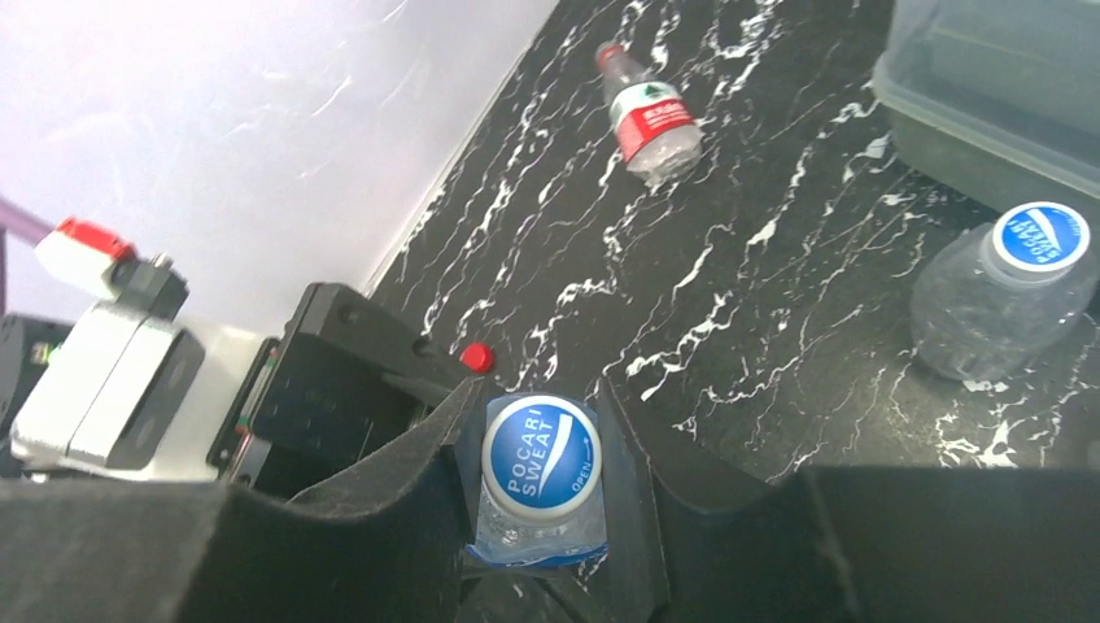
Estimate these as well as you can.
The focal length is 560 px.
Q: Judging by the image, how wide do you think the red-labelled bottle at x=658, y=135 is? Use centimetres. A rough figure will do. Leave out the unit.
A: 7
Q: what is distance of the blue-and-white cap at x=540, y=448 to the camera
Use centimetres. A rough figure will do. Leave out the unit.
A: 13
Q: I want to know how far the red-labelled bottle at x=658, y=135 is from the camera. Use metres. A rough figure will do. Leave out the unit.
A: 0.51
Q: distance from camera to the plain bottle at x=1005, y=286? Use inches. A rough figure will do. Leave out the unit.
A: 9
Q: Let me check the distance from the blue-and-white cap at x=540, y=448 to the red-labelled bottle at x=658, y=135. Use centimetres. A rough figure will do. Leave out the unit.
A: 44
